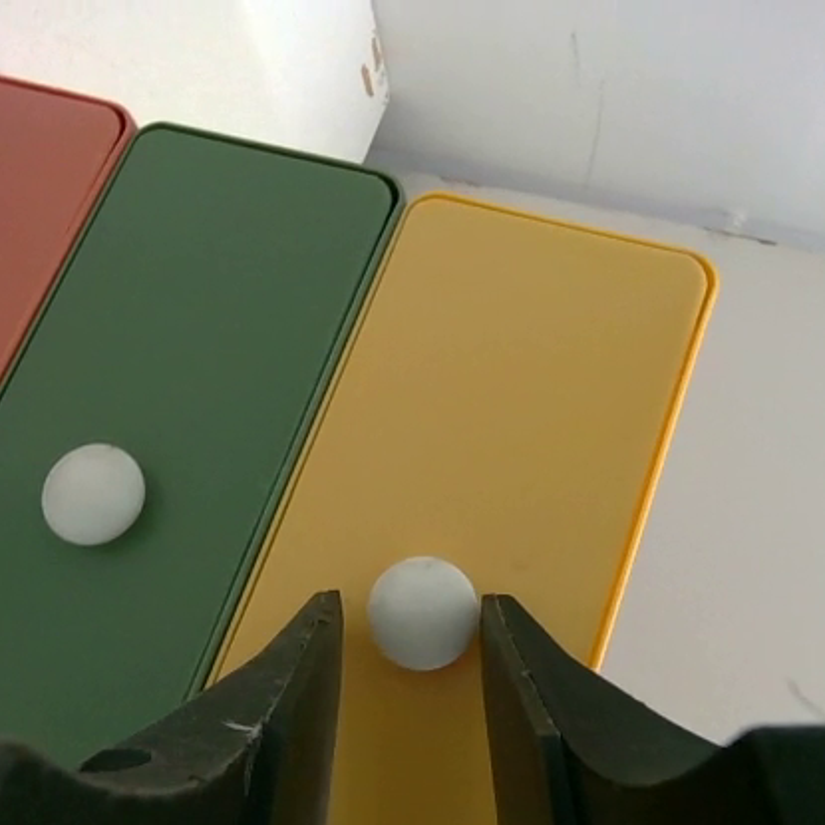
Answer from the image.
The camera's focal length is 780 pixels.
the white knob breadth:
2.1 centimetres
